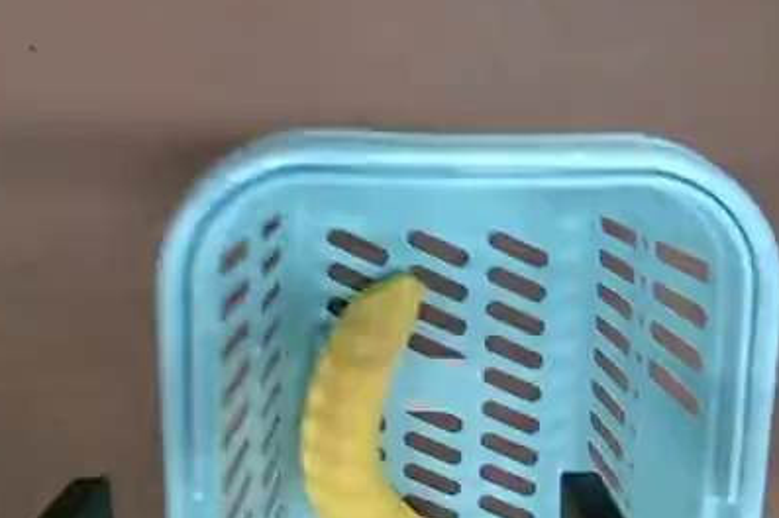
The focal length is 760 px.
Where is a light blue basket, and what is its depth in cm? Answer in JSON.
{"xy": [603, 277], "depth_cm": 36.5}
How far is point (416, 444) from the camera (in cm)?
40.6
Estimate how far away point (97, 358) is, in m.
0.40
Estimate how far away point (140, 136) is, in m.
0.38
